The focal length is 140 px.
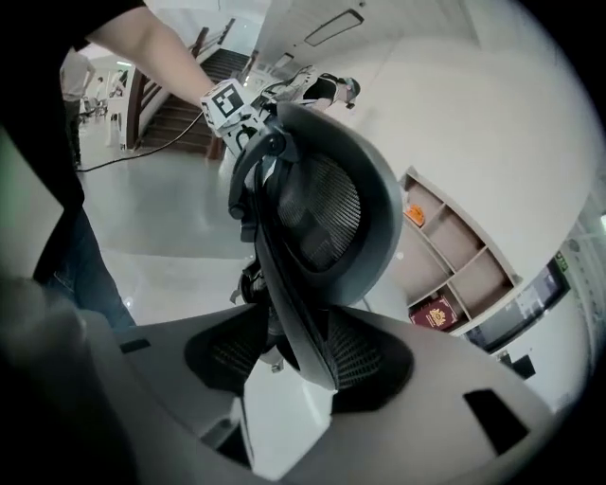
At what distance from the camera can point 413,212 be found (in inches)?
28.66

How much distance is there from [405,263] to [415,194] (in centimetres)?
46.9

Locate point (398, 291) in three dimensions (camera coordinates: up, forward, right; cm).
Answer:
(-34.7, 78.9, 64.1)

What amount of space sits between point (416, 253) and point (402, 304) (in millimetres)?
337

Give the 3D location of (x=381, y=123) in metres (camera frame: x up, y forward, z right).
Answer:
(1.010, 0.968, 0.726)

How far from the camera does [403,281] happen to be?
2.710 feet

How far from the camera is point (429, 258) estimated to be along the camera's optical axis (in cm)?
69.9

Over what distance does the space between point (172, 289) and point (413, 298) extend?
162.5cm

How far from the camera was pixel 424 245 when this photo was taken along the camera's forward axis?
0.731 metres

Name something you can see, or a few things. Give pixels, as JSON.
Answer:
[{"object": "backrest", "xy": [323, 203]}]

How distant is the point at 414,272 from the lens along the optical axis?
30.48 inches

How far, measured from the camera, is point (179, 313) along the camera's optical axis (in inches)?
28.32

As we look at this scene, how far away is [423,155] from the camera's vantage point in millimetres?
718

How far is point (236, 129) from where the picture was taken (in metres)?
0.261
